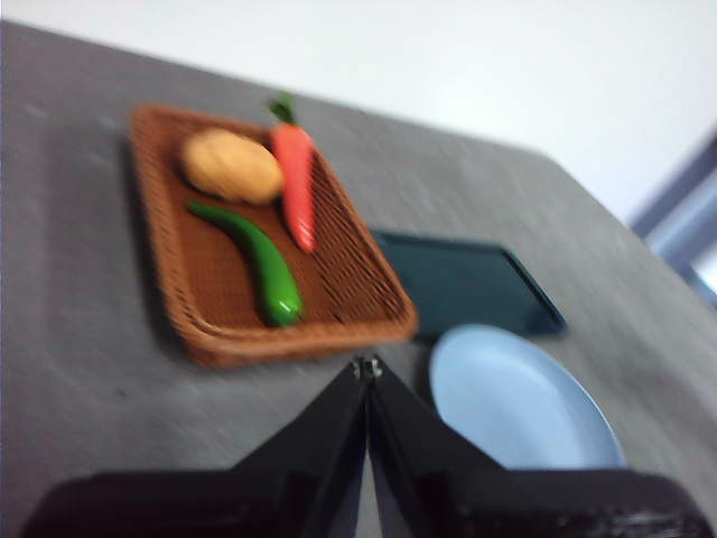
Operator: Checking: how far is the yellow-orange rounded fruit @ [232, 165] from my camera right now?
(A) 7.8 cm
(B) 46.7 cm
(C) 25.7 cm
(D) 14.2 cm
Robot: B
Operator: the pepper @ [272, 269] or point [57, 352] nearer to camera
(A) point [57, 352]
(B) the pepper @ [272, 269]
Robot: A
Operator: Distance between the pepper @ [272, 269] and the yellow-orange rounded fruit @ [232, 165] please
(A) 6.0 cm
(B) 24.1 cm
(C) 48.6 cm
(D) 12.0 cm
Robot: D
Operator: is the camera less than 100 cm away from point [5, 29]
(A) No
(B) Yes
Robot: B
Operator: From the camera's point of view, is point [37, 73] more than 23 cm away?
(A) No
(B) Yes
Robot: B
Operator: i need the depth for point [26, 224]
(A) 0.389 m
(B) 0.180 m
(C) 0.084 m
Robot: A
